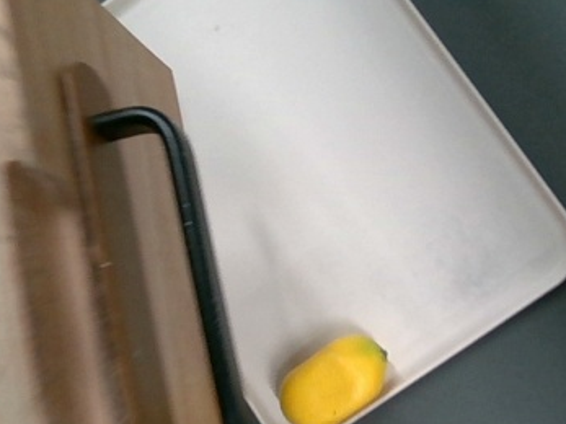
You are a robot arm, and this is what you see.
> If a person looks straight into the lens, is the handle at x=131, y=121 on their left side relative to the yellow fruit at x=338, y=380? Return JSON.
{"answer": "no"}
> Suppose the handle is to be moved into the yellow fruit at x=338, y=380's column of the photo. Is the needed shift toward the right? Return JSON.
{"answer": "yes"}
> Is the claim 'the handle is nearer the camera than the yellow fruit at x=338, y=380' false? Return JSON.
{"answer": "no"}
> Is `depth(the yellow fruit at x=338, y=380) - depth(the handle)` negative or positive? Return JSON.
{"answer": "positive"}
